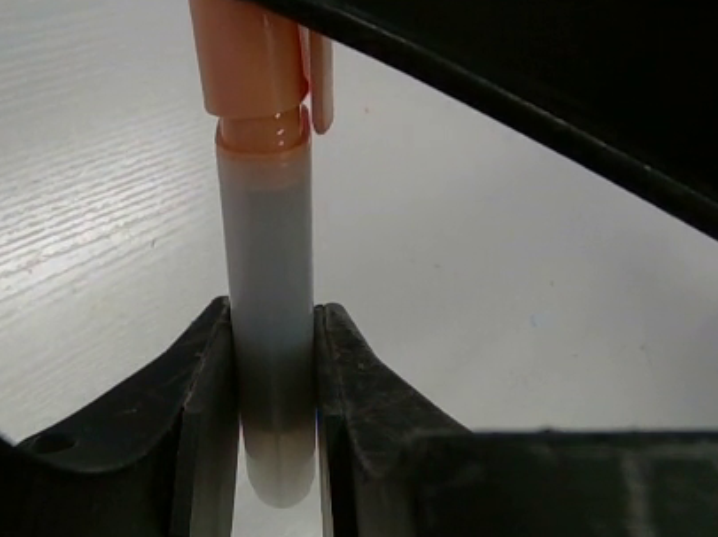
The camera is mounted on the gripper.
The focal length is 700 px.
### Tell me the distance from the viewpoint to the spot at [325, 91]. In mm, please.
102 millimetres.

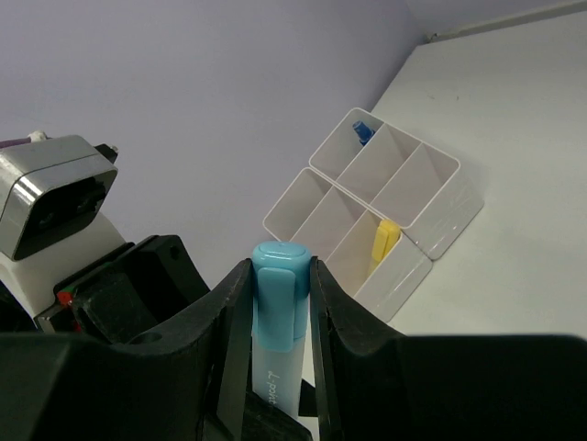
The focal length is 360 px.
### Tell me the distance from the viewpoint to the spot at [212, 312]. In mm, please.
92 millimetres.

